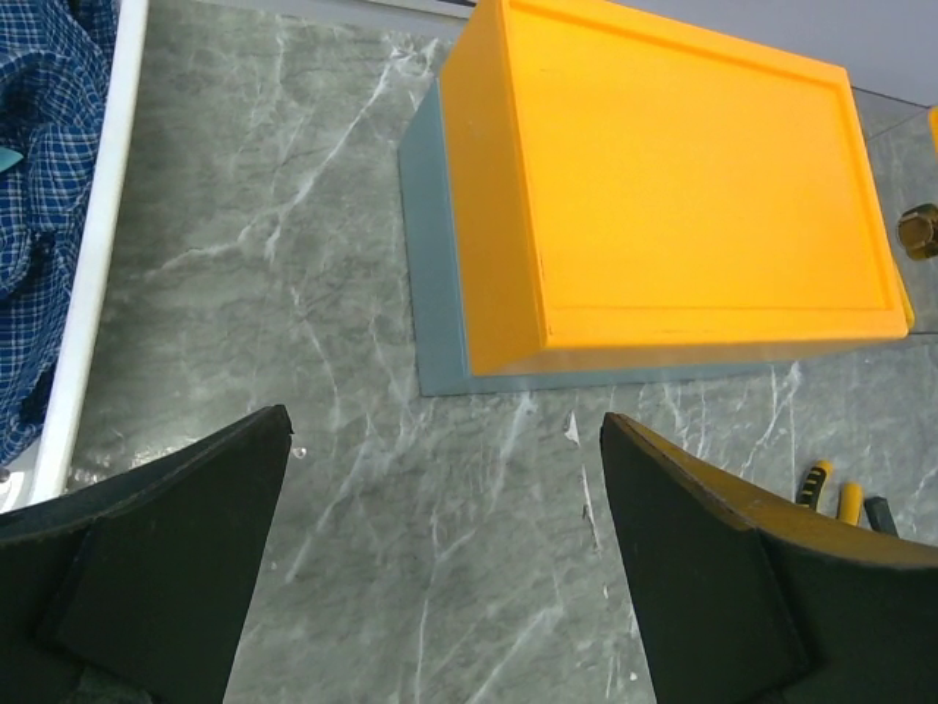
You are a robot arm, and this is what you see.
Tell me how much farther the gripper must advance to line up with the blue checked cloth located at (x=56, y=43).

Approximately 17.6 centimeters.

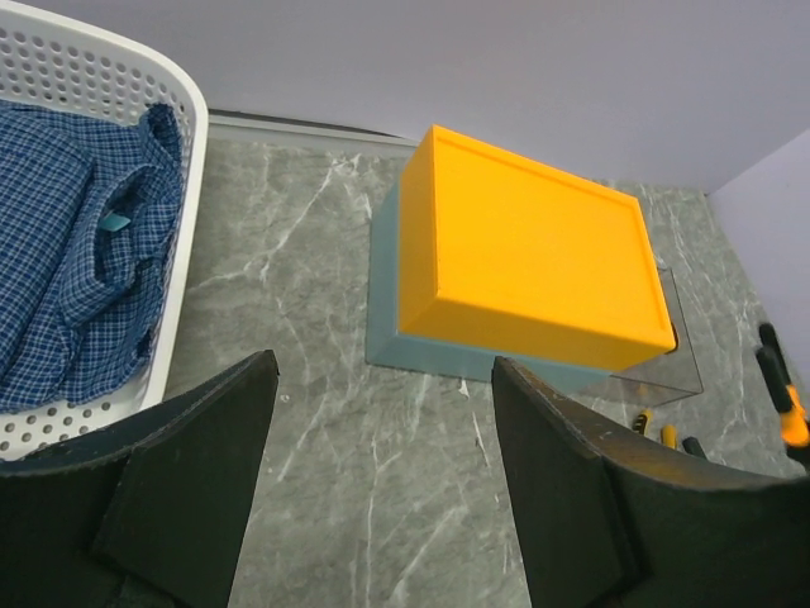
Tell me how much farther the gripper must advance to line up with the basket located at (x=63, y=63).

Approximately 32.2 centimeters.

